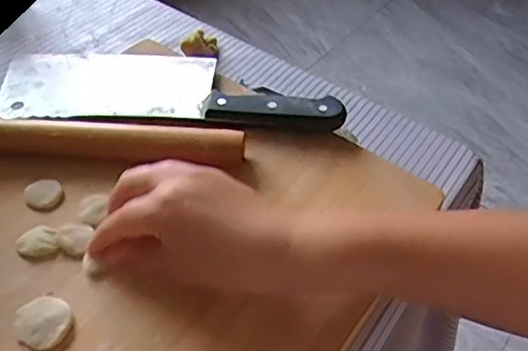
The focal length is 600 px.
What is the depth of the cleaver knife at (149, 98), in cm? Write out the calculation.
Edge pixels: (0, 89), (343, 102)
Physical span across the line of sight ≈ 28.4 cm
Span in the image = √((343 − 0)² + (102 − 89)²) = 343 px
Distance from the camera = focal length × physical span ÷ span in the image = 600 × 28.4 ÷ 343 = 49.7 cm
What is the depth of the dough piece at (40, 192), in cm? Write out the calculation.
Edge pixels: (23, 194), (63, 194)
Physical span across the line of sight ≈ 2.8 cm
Span in the image = 63 − 23 = 40 px
Distance from the camera = focal length × physical span ÷ span in the image = 600 × 2.8 ÷ 40 = 42.0 cm
